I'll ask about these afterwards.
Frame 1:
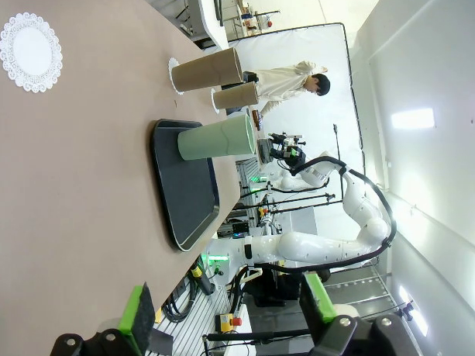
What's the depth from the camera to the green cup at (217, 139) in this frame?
Depth: 0.56 meters.
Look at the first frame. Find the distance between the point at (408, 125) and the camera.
Approximately 3.18 meters.
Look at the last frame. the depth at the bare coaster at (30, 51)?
Roughly 0.22 meters.
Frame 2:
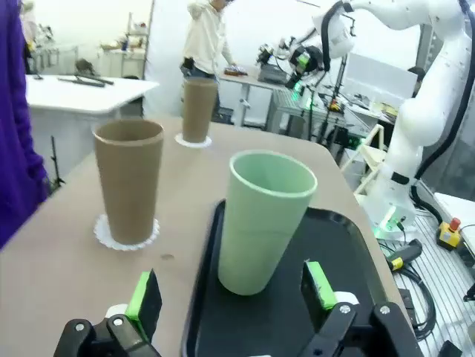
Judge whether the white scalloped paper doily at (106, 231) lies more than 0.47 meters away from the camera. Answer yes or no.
No
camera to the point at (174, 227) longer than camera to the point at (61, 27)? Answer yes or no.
No
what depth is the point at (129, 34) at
The camera is 3.46 meters from the point at (129, 34).
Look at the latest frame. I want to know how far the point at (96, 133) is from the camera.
0.28 meters or so.
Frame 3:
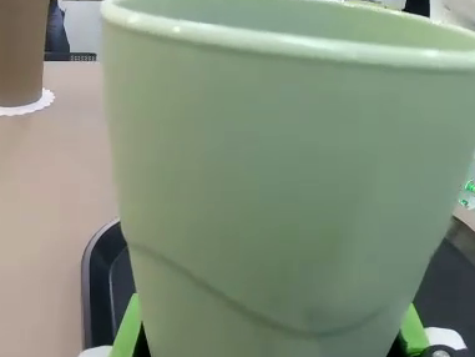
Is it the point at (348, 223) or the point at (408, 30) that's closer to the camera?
The point at (348, 223) is the nearer one.
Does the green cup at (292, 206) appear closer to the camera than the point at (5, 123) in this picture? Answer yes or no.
Yes
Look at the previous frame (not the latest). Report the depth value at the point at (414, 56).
The depth is 2.54 meters.
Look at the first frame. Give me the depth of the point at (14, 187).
Roughly 0.19 meters.
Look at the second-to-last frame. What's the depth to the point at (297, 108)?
Its depth is about 1.44 meters.
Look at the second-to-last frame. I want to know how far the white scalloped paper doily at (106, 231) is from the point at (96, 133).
It's about 0.15 meters.
